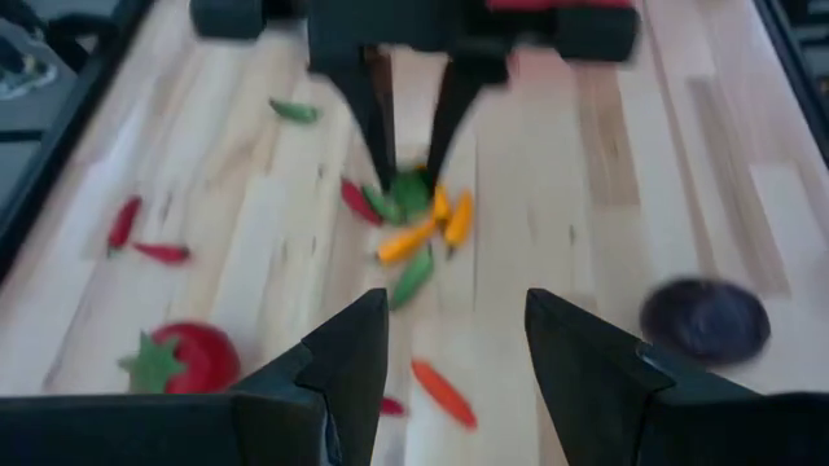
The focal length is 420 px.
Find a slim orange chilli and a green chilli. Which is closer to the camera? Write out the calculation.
Slim orange chilli: pixel (435, 383), depth ≈ 28.9 cm
Green chilli: pixel (298, 111), depth ≈ 43.4 cm
Compare the depths: 28.9 < 43.4
Answer: slim orange chilli
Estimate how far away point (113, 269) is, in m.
0.383
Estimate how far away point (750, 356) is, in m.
0.232
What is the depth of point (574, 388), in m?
0.080
